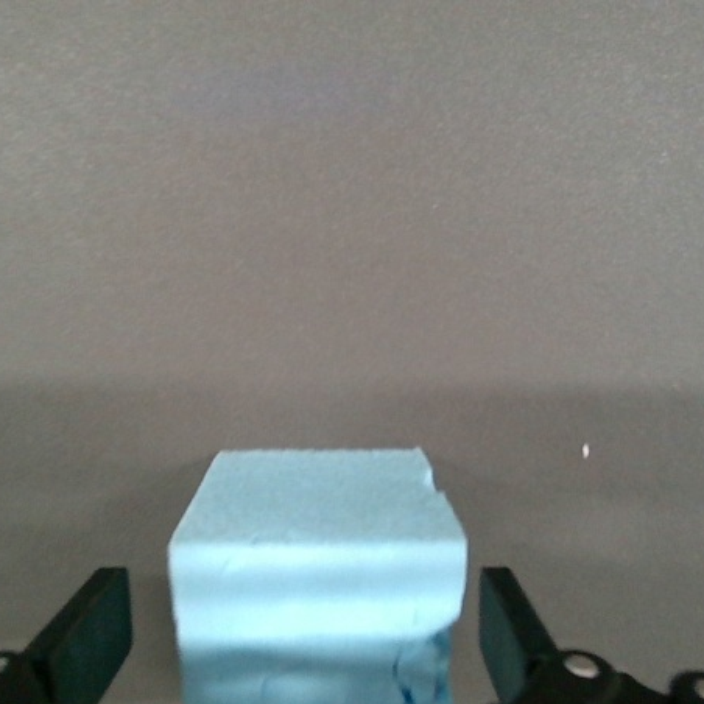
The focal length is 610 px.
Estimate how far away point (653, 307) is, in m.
0.17
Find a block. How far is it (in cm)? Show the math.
Position in the image: (320, 561)
Endpoints: (173, 598), (461, 598)
Size in pixels = 461 - 173 = 288 px
Real size ≈ 5.5 cm
Distance = focal length * real size / size in pixels = 610 * 5.5 / 288 = 11.6 cm
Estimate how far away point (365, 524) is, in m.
0.12
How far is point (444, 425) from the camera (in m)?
0.17
